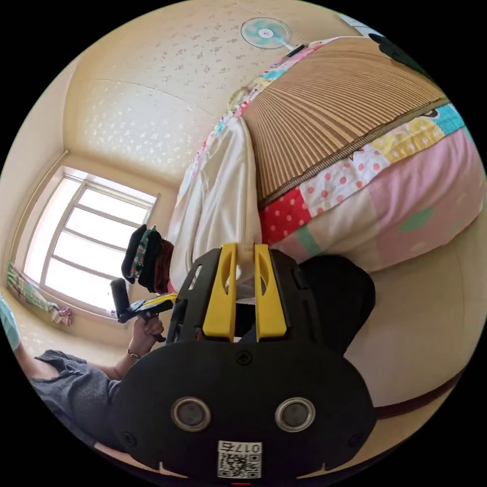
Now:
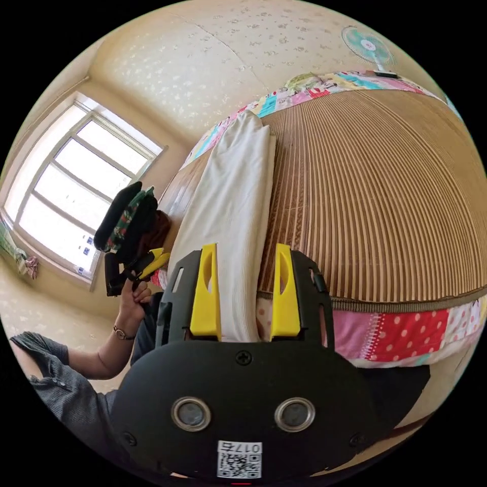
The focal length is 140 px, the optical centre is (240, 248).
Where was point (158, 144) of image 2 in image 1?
[151, 194]
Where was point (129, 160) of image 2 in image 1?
[131, 213]
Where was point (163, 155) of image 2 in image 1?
[158, 202]
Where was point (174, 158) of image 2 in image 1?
[168, 201]
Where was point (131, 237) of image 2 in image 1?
[147, 263]
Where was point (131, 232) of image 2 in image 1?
[147, 259]
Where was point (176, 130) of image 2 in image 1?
[162, 177]
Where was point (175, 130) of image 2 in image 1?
[161, 178]
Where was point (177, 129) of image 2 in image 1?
[162, 177]
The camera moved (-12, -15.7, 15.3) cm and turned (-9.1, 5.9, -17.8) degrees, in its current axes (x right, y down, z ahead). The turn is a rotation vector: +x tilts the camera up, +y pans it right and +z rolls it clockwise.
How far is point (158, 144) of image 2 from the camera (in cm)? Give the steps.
Match in image 1: (151, 194)
Lens distortion: too large to triangulate
Depth by eye ≈ 139.4 cm
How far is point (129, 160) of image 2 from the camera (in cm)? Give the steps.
Match in image 1: (131, 213)
Lens distortion: too large to triangulate
Depth by eye ≈ 134.5 cm
